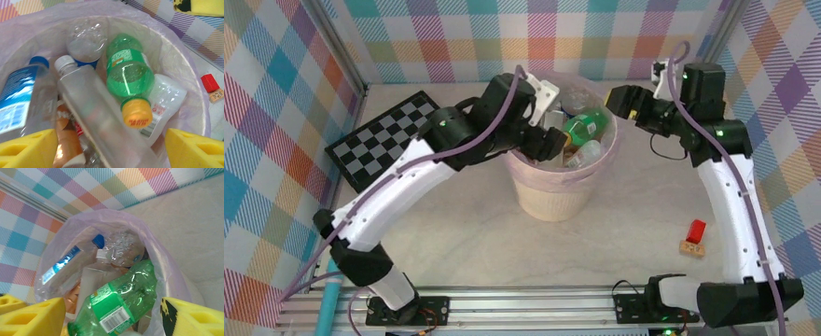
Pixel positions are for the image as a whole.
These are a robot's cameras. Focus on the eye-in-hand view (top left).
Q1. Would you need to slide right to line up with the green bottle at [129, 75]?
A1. yes

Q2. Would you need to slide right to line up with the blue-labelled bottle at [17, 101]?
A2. no

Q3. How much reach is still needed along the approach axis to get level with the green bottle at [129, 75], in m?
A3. 0.079 meters

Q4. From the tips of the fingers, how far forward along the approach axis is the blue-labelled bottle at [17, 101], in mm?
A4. 45 millimeters

